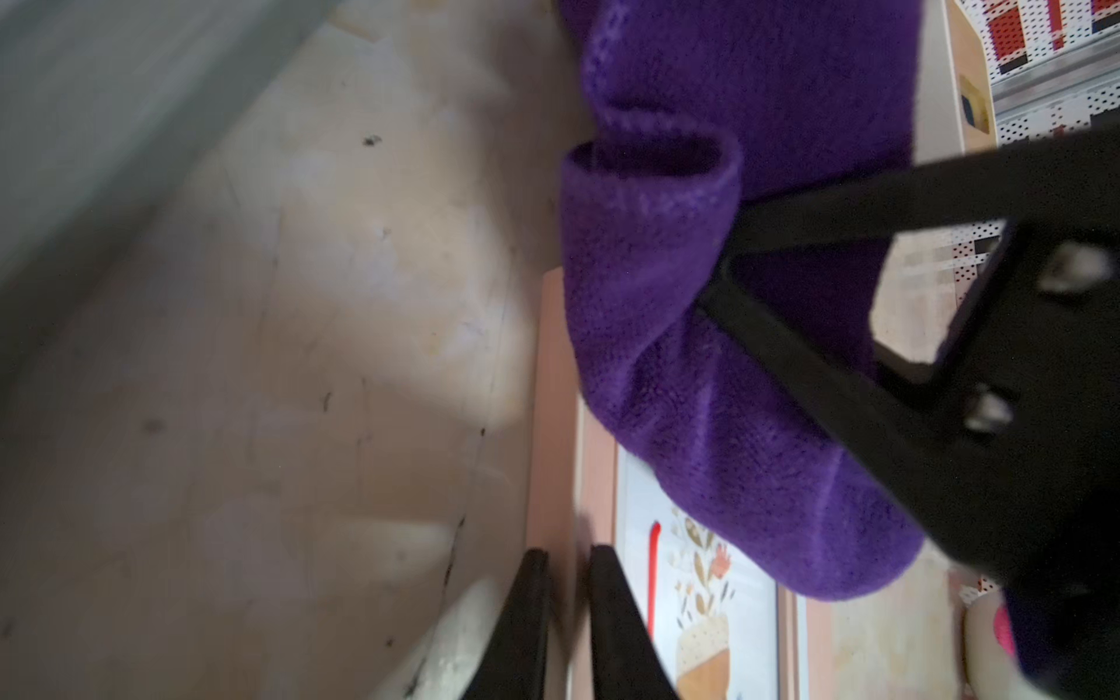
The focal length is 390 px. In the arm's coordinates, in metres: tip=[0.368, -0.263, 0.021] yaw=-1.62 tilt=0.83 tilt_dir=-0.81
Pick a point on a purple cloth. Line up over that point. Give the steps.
Purple cloth: pixel (748, 100)
Going straight down, the gripper lands at: (562, 567)
Gap right in the picture ≈ 0.010 m
Gap up in the picture ≈ 0.091 m
Picture right, in the arm's axes = (cos(yaw), sin(yaw)) = (cos(-1.62), sin(-1.62)) = (-0.049, -0.999)
Picture up, in the arm's axes = (-sin(yaw), cos(yaw)) = (0.999, -0.049)
Move = gap right × picture right + gap up × picture up = 0.010 × (-0.049, -0.999) + 0.091 × (0.999, -0.049) = (0.090, -0.014) m
Goal = tip + move = (0.368, -0.263) + (0.090, -0.014) = (0.458, -0.277) m
Distance to move = √(0.090² + (-0.014)²) = 0.091 m
Lined up already (within 0.02 m)? 0.091 ≥ 0.02, so no
